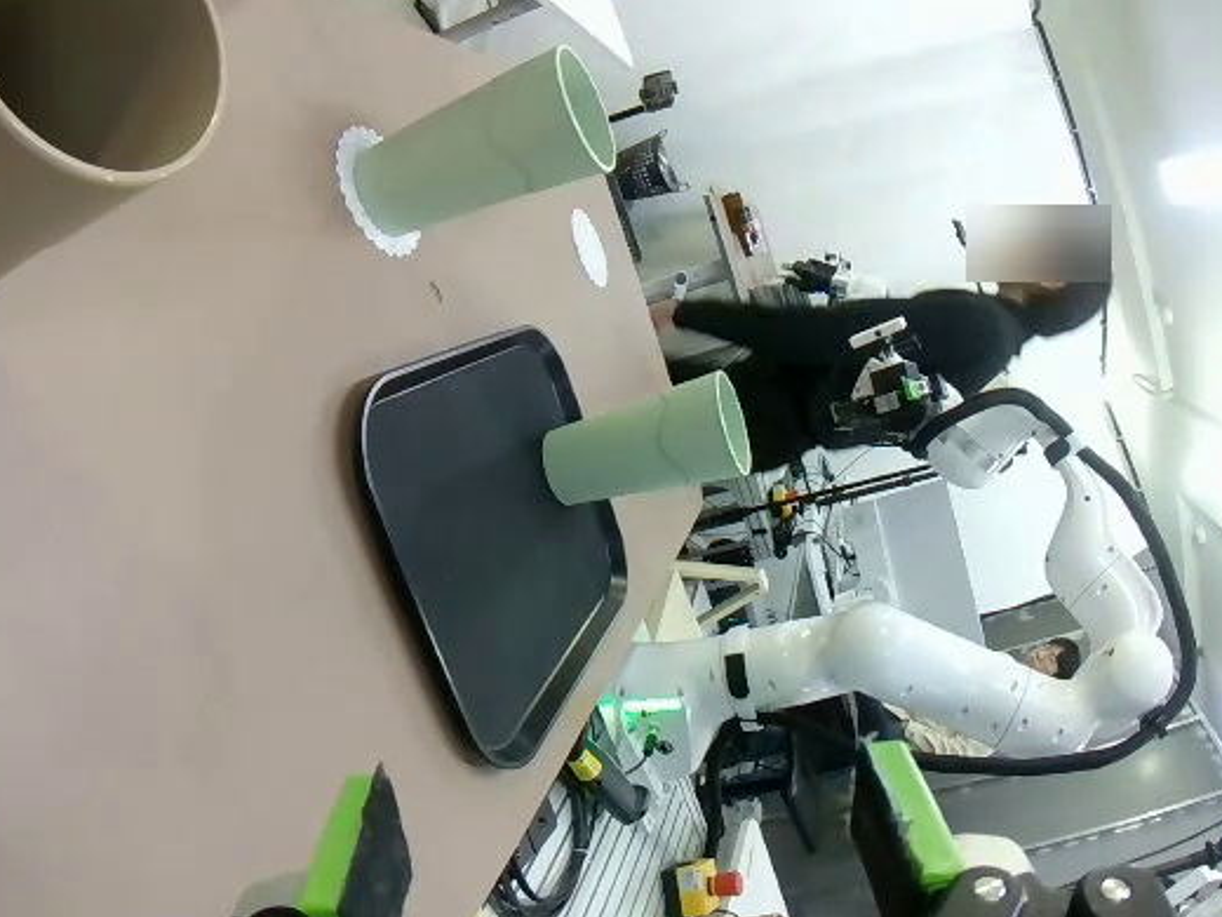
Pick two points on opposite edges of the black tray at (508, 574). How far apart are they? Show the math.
True size ≈ 26.2 cm
Opposite edges: (440, 355), (558, 710)
Size in pixels = sqrt((558 - 440)^2 + (710 - 355)^2) = 374 px
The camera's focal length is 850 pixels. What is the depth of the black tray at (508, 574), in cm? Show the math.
Depth = focal length * true size / size in pixels = 850 * 26.2 / 374 = 59.5 cm
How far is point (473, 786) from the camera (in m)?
0.489
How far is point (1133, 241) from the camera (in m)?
3.427
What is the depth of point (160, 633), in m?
0.305
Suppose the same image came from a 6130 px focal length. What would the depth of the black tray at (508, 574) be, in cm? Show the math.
Depth = focal length * true size / size in pixels = 6130 * 26.2 / 374 = 429.4 cm
